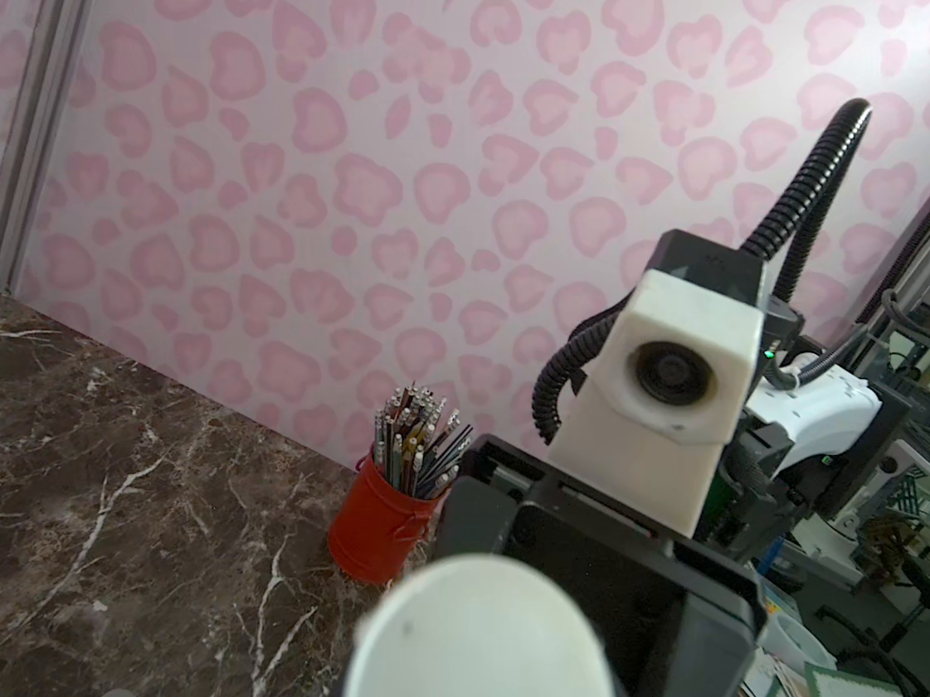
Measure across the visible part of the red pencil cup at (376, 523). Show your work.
Physical size ≈ 8.5 cm
Edge pixels: (342, 508), (415, 542)
Apparent size = √((415 - 342)² + (542 - 508)²) = 81 px
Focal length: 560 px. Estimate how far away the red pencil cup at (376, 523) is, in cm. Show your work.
Depth = focal length × physical size / apparent size = 560 × 8.5 / 81 = 58.8 cm
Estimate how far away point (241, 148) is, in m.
0.689
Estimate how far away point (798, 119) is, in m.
0.667
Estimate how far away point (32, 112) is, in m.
0.649
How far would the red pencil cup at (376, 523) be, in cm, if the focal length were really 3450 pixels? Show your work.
Depth = focal length × physical size / apparent size = 3450 × 8.5 / 81 = 362.0 cm
